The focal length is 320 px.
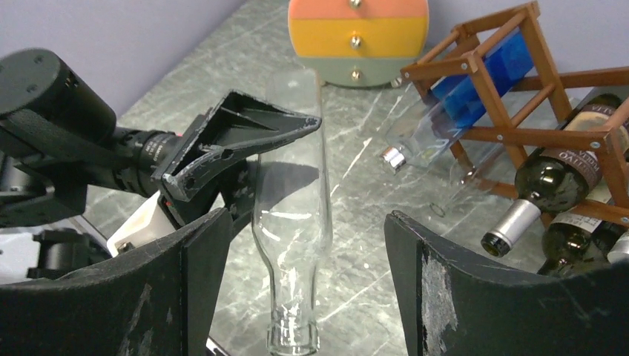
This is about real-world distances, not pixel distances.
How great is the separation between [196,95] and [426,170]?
516 mm

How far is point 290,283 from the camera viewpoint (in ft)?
0.67

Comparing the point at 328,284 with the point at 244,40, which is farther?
the point at 244,40

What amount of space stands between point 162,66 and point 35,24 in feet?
0.81

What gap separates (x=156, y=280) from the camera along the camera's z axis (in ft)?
0.27

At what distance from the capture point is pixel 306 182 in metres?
0.24

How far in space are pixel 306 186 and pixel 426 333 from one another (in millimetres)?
158

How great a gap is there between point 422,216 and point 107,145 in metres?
0.45

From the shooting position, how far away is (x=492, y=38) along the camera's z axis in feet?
1.26

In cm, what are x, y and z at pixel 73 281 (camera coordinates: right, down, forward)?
(-5.2, 2.2, 6.7)

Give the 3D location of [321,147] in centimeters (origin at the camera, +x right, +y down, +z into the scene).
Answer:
(0.1, -2.3, 26.3)

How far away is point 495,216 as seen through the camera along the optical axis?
0.52 m

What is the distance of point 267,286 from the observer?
511mm

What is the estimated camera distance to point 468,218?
1.710ft

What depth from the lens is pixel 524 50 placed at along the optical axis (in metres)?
0.45

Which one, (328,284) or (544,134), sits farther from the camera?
(328,284)

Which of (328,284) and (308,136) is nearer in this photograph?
(308,136)
